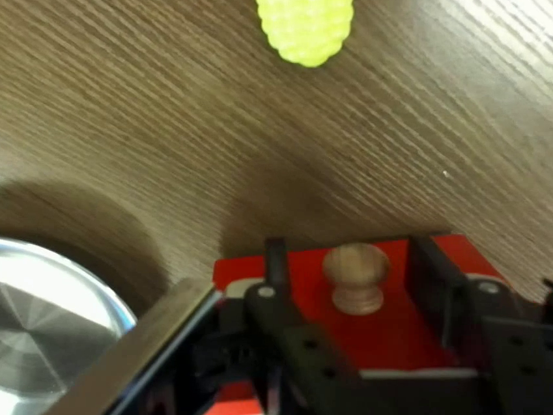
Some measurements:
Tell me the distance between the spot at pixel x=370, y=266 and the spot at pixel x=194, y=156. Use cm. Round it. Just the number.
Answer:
9
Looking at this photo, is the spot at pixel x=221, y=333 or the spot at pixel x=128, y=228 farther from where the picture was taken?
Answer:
spot at pixel x=128, y=228
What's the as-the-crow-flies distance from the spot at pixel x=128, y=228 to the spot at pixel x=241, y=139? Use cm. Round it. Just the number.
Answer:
7
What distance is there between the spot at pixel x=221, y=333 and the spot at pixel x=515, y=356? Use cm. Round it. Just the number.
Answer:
6
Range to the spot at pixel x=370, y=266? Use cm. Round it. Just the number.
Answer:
18
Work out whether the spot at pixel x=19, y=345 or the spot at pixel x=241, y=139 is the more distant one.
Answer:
spot at pixel x=19, y=345
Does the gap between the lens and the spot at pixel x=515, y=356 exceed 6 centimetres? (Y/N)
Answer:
Y
